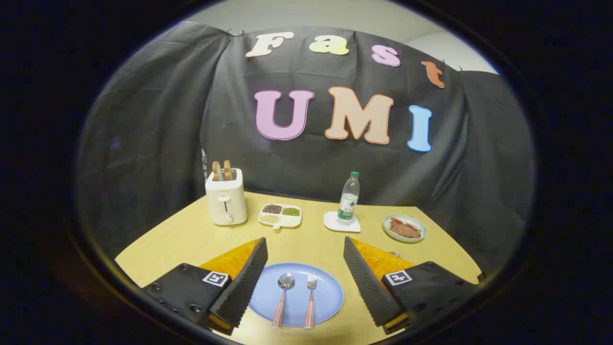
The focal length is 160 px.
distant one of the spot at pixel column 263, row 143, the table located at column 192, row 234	The spot at pixel column 263, row 143.
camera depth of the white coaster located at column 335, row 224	21.7 inches.
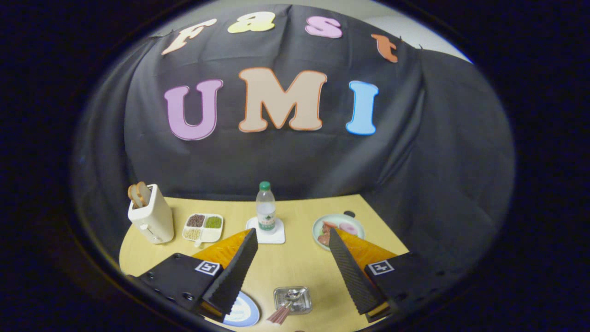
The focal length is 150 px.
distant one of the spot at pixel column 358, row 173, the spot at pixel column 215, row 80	The spot at pixel column 358, row 173.
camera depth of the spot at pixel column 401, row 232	29.3 inches.
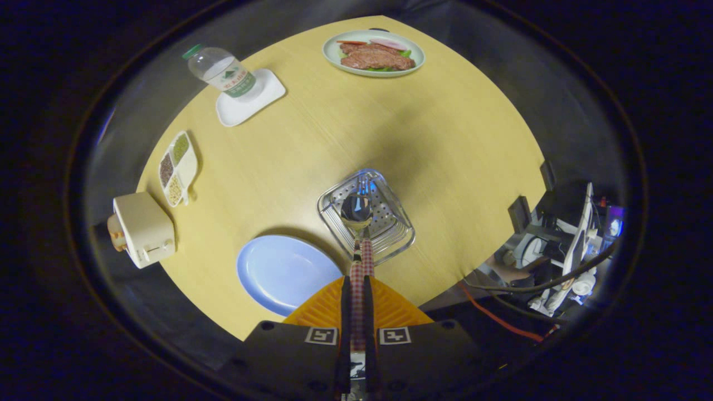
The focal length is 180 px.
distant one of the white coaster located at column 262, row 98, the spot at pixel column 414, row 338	The white coaster located at column 262, row 98.
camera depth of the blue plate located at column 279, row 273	11.3 inches.
